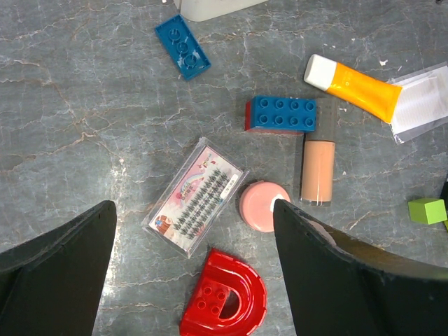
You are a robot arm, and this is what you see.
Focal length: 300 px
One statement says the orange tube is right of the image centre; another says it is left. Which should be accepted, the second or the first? the first
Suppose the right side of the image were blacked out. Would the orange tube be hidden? yes
